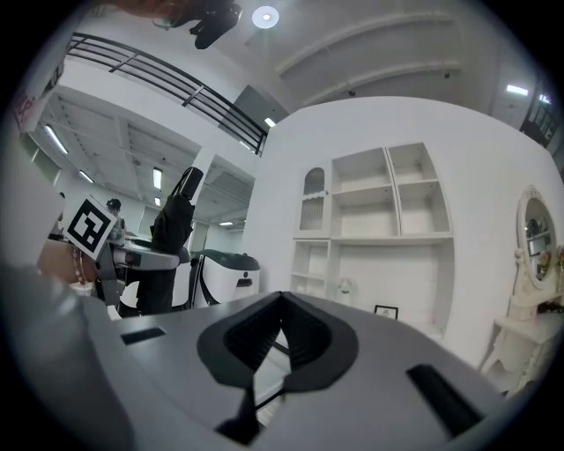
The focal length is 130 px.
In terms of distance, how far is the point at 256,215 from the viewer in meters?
1.820

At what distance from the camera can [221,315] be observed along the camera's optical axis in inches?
2.60

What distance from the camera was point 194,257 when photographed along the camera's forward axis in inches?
44.48

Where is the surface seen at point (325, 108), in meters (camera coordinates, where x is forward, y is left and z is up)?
(1.544, -0.608, 1.740)

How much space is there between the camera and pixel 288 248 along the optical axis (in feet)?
4.265

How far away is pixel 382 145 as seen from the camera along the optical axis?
91.7 cm

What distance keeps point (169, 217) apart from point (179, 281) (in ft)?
2.616

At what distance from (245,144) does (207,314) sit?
2.867m

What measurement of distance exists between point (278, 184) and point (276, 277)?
1.137 meters

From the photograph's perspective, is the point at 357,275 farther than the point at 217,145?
No

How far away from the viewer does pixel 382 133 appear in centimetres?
92.5

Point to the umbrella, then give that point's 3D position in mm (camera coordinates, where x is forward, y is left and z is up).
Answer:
(173, 229), at (190, 193, -7)

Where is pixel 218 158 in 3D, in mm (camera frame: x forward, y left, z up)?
(1720, 972, 985)

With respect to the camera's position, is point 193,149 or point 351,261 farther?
point 193,149

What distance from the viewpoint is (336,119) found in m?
1.348

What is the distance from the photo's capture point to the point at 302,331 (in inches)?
3.02

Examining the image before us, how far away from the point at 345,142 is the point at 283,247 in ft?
4.233

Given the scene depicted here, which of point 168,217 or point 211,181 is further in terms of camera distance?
point 211,181
